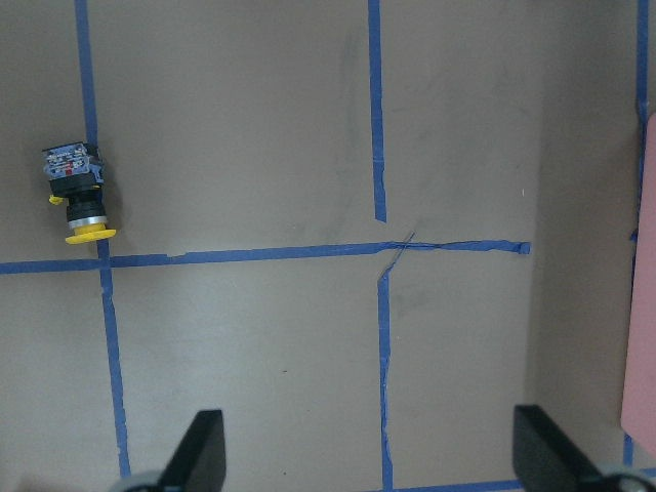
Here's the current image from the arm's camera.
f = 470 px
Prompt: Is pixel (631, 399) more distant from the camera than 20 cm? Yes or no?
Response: yes

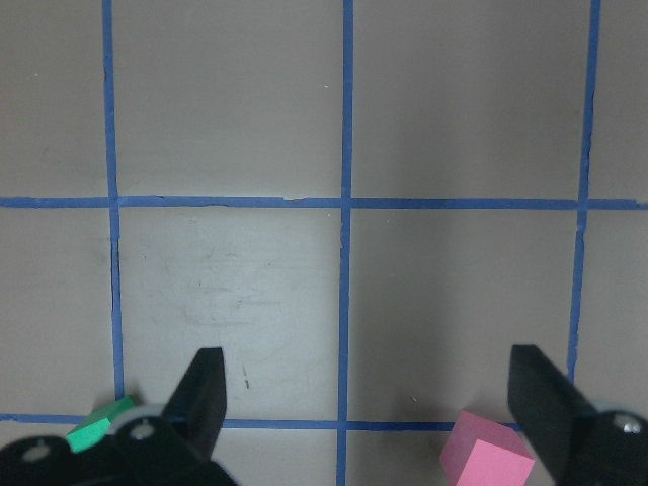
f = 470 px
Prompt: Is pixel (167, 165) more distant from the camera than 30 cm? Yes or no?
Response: yes

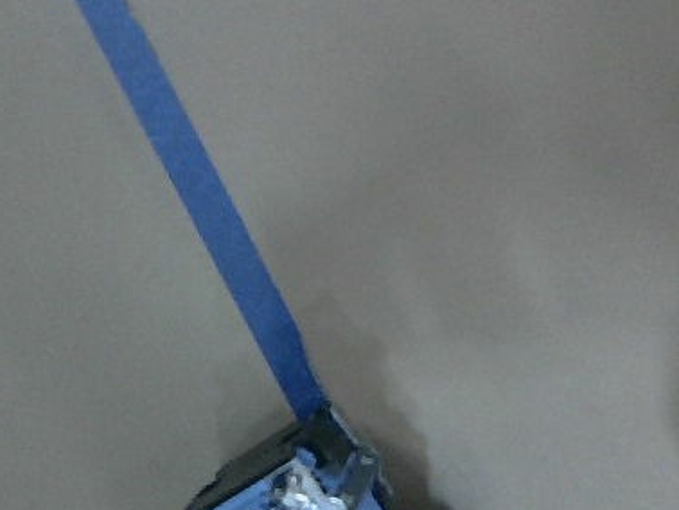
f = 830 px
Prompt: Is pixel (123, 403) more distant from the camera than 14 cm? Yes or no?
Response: yes

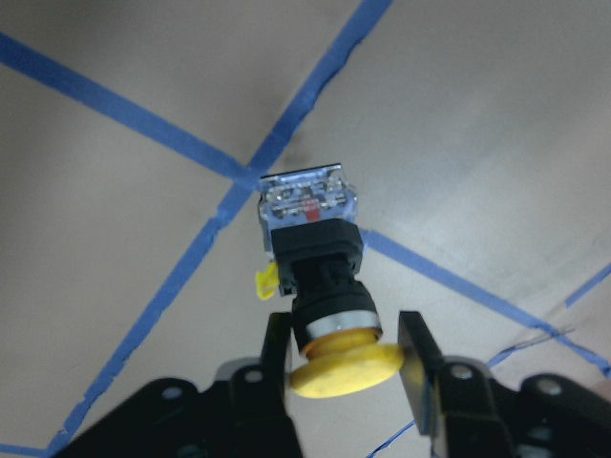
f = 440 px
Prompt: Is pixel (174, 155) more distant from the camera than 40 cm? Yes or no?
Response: no

